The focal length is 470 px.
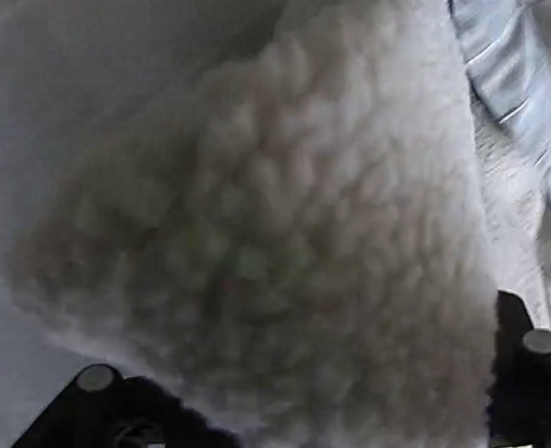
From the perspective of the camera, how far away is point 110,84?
0.600ft

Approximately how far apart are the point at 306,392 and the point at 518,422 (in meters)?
0.041

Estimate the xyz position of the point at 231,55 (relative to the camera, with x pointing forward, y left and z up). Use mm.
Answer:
(221, 24, 80)

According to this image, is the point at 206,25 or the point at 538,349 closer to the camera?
the point at 538,349

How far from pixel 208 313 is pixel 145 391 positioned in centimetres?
3.0

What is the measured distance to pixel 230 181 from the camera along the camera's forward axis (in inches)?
2.66

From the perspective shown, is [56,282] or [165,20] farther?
[165,20]

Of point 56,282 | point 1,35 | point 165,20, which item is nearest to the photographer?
point 56,282

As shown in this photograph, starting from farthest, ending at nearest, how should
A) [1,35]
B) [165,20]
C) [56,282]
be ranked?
[165,20] > [1,35] > [56,282]

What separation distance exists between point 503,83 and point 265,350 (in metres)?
0.412

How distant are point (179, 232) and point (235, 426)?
32mm

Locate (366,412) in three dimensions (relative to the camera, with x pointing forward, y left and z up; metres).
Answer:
(0.075, -0.014, -0.032)

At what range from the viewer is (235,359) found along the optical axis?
70mm

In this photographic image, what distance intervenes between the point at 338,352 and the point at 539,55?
20.33 inches

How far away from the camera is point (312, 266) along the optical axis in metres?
0.073

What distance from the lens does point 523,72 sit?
0.405 meters

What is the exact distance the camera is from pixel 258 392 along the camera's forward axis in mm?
70

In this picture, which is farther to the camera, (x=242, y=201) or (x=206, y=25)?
(x=206, y=25)

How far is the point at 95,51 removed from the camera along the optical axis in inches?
7.06

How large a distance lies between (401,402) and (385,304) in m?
0.018

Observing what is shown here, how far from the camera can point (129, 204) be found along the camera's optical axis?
0.223 ft

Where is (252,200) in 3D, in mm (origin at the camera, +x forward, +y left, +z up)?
(68, 3, 3)

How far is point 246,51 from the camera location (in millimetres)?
226
